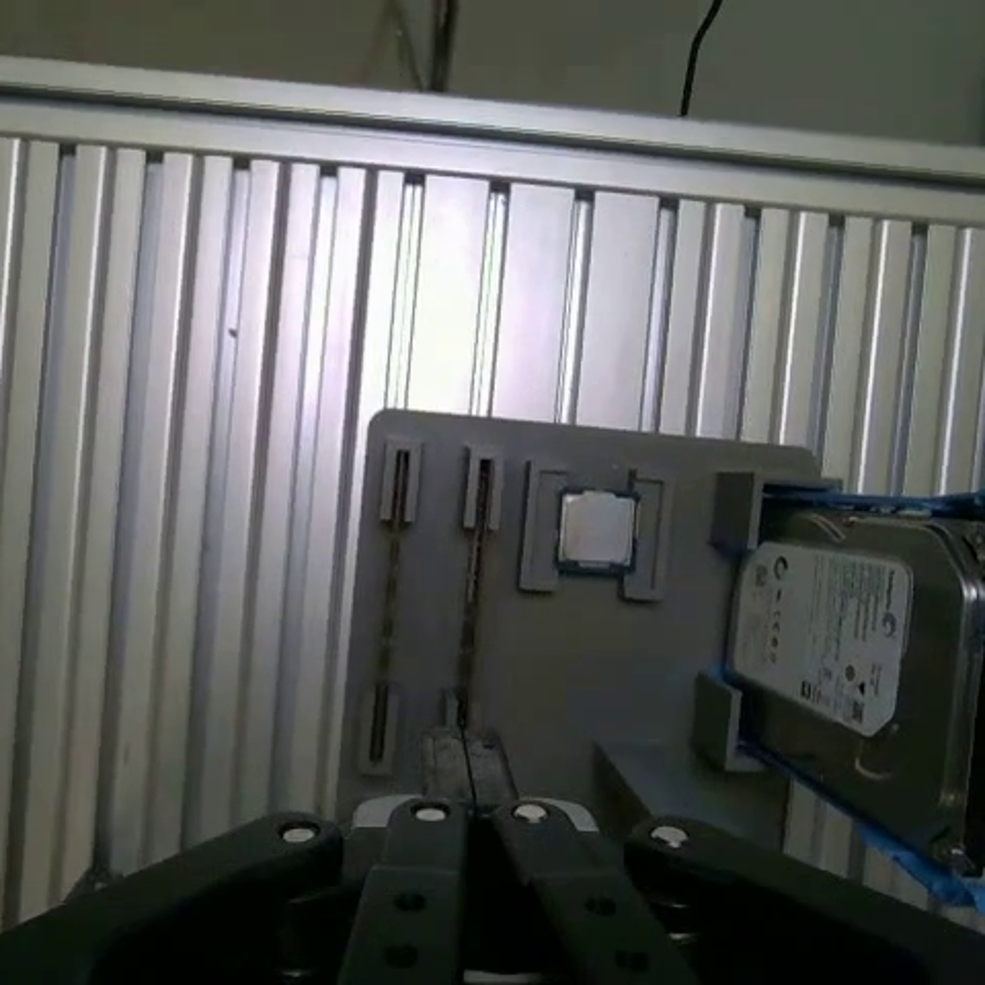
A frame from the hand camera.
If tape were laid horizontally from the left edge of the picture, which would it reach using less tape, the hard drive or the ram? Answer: The ram.
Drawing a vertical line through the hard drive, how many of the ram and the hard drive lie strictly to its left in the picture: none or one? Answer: One.
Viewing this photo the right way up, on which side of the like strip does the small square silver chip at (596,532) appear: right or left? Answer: Right.
